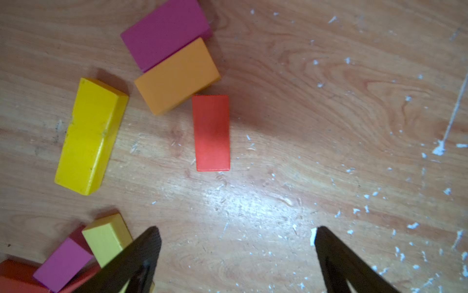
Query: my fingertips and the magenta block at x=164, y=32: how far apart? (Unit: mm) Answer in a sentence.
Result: The gap is 136mm.
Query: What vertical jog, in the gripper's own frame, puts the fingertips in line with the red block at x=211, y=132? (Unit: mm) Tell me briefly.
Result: 34mm up relative to the gripper axis.
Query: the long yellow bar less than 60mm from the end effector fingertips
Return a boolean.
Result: False
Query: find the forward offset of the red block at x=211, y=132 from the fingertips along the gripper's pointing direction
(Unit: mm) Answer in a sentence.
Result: I'd say 59mm.
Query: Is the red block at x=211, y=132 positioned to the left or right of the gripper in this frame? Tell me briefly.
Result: Left.
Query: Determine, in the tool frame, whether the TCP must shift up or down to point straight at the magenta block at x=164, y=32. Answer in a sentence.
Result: Move the gripper up.
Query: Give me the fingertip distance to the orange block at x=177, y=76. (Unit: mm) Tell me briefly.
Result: Close to 111mm.
